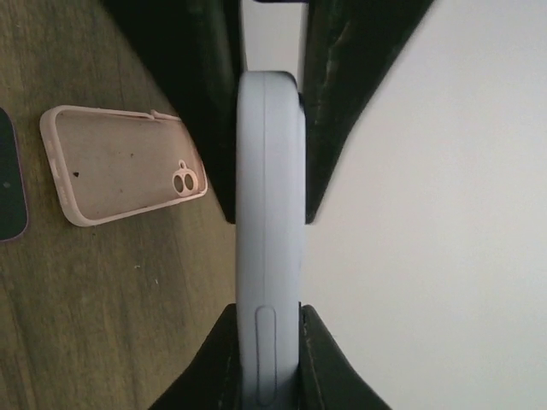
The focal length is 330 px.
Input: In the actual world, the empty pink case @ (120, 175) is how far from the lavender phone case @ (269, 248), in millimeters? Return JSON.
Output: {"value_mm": 216}
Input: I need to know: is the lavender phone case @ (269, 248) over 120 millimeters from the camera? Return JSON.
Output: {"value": false}
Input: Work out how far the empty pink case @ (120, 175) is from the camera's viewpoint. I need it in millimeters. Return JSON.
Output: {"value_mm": 243}
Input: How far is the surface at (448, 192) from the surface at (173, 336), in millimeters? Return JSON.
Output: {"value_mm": 388}
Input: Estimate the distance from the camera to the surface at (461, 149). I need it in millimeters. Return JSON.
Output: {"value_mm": 440}
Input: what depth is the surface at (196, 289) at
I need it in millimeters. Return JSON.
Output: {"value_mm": 317}
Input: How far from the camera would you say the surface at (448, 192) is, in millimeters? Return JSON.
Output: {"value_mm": 452}
